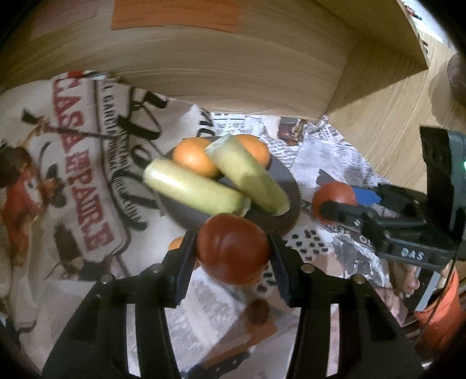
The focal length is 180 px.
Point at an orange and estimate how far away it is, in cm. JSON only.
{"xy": [258, 149], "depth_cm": 22.4}
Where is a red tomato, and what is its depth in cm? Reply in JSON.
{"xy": [335, 191], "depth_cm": 15.2}
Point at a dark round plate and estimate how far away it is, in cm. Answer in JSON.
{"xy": [185, 216], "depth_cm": 18.3}
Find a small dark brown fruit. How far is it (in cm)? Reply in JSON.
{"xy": [233, 249], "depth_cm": 9.6}
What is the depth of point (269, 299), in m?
0.15
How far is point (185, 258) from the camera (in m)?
0.09
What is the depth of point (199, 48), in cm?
22.8
